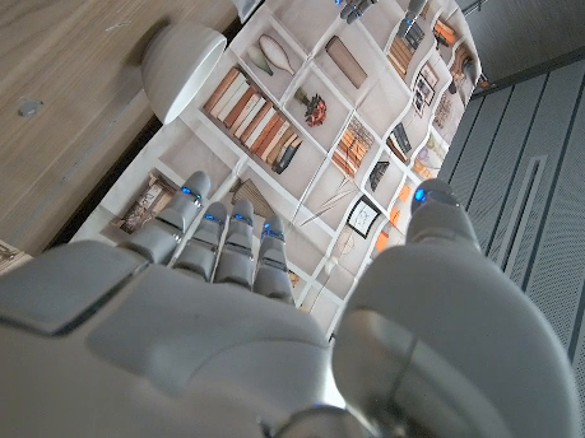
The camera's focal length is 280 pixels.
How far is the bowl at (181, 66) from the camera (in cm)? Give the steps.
Actual span ~ 11.2 cm
Edge pixels: (149, 103), (201, 25)
Span in the image = sqrt((201 - 149)**2 + (103 - 25)**2) = 94 px
Depth = focal length * actual span / span in the image = 280 * 11.2 / 94 = 33.4 cm
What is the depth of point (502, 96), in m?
2.117
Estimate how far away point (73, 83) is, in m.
0.258
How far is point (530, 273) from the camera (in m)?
1.315
